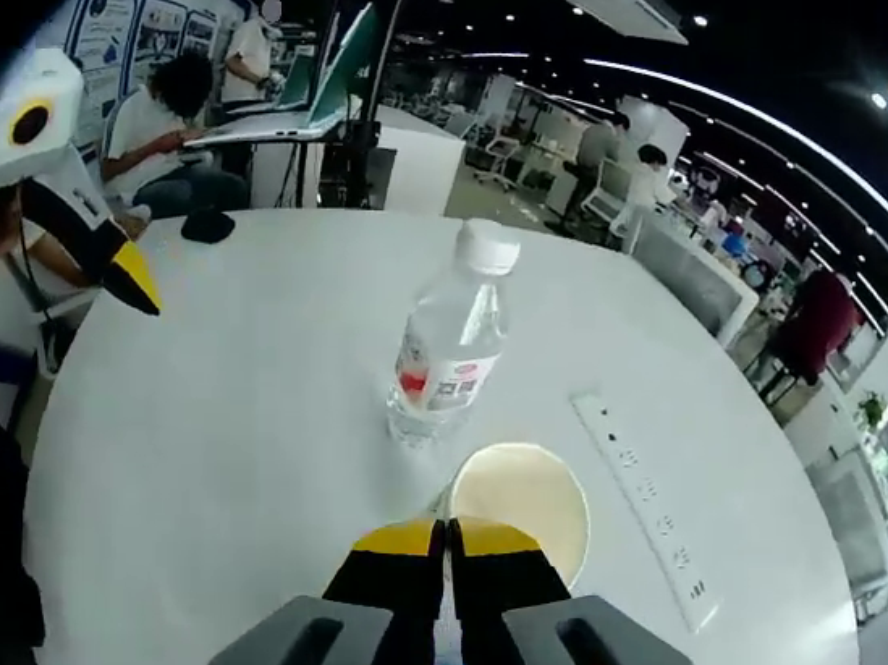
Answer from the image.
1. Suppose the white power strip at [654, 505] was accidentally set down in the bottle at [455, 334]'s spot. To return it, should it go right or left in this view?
Right.
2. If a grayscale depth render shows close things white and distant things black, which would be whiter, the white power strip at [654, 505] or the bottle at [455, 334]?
The bottle.
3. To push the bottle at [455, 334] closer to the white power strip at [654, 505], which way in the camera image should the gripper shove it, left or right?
Right.
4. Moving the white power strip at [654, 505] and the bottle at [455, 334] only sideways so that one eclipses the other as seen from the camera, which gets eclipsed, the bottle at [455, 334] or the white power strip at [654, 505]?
The white power strip.
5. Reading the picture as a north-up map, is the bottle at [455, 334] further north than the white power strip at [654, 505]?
Yes.
